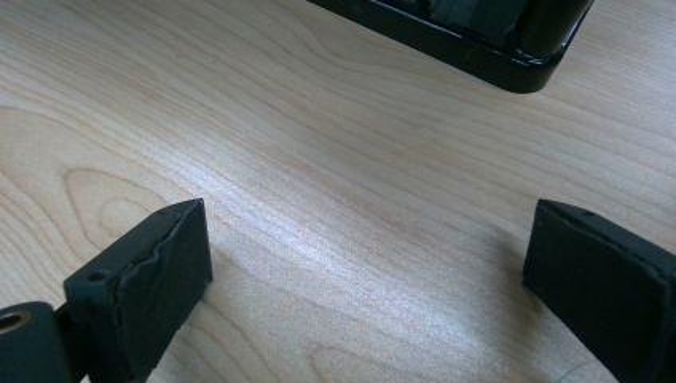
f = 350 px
Using depth, how far is the point at x=657, y=32 from the point at x=495, y=343? 5.9 in
Estimate depth: the point at x=136, y=216. 4.1 in
Judging from the image, how far is the point at x=565, y=335 from the point at x=442, y=195? 1.9 in
distance from camera to the point at x=216, y=120? 4.8 in
ok so the point at x=657, y=32 and the point at x=495, y=343, which one is further away from the camera in this shot the point at x=657, y=32
